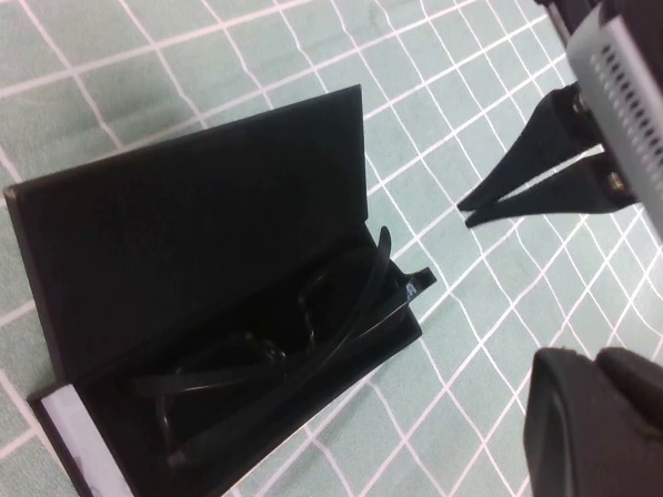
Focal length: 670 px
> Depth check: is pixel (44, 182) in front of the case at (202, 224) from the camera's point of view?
yes
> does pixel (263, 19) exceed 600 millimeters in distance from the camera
no
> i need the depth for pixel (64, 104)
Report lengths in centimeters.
28.4
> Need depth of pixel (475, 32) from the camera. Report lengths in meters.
0.506
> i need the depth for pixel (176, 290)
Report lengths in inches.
9.3
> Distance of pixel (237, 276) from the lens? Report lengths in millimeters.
258
